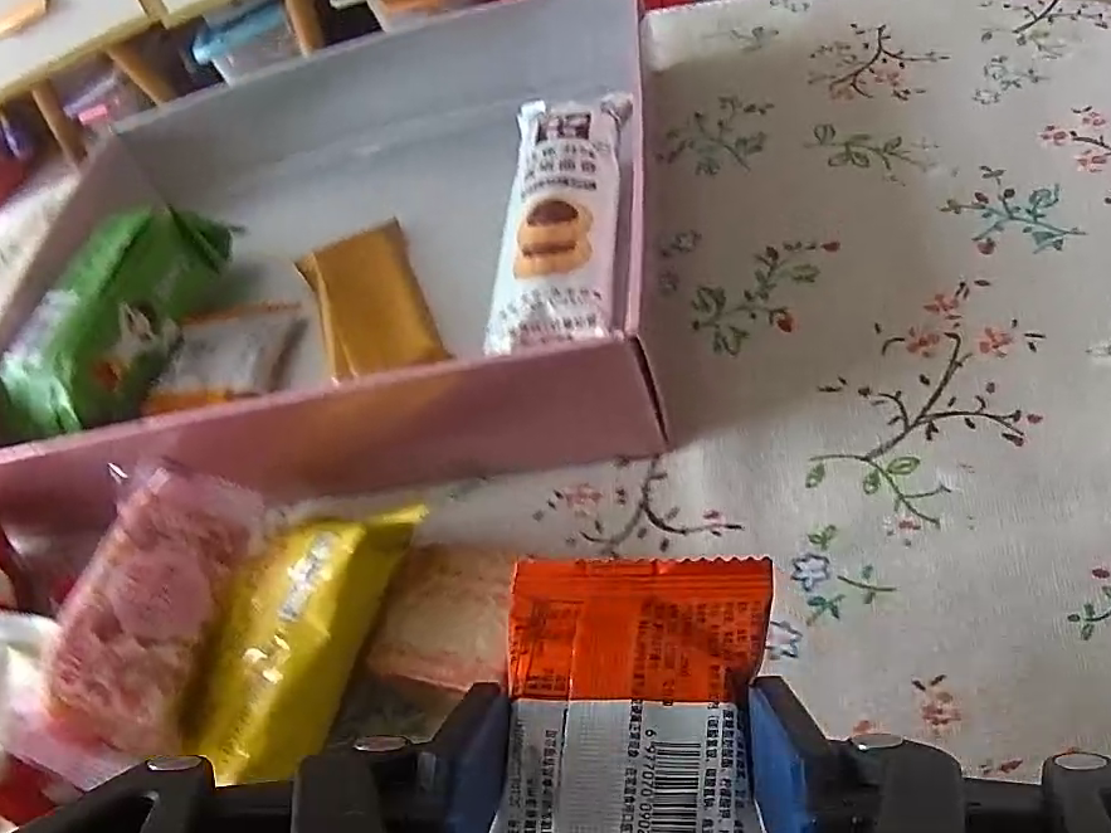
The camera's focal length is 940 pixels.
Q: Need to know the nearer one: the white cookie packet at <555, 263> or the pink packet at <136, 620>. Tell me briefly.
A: The pink packet, I think.
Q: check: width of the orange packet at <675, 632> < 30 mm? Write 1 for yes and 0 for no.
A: 1
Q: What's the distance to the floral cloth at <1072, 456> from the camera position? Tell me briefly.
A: 213 mm.
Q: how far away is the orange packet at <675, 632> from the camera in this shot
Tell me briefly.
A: Maybe 127 mm.
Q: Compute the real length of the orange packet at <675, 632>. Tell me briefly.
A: Looks like 36 mm.
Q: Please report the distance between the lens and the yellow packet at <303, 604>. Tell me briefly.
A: I'd estimate 206 mm.
